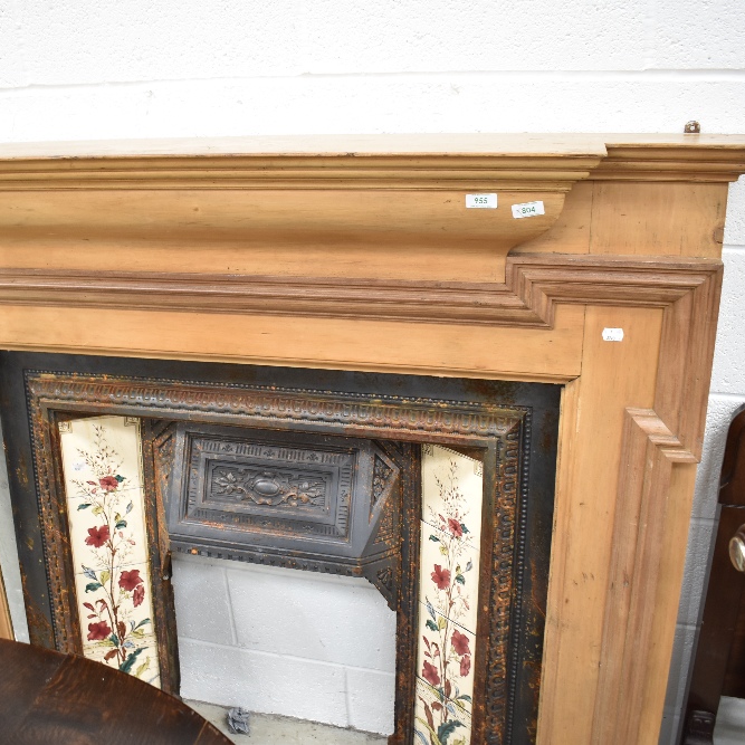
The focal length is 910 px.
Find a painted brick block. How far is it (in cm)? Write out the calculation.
Location: (263, 681)
Opposite edges: (182, 664), (345, 699)
Size in pixels = √((345 − 182)² + (699 − 664)²) = 167 px
True size ≈ 35.0 cm
Depth = focal length × true size ÷ size in pixels = 910 × 35.0 ÷ 167 = 190.7 cm
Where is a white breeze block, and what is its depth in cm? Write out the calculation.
Location: (312, 615)
Opposite edges: (231, 593), (394, 638)
Size in pixels = √((394 − 231)² + (638 − 593)²) = 169 px
True size ≈ 33.2 cm
Depth = focal length × true size ÷ size in pixels = 910 × 33.2 ÷ 169 = 178.8 cm
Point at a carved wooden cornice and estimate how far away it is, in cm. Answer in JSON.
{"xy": [264, 188], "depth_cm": 124.0}
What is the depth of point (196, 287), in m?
1.357
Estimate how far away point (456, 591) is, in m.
1.534
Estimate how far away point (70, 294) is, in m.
1.413
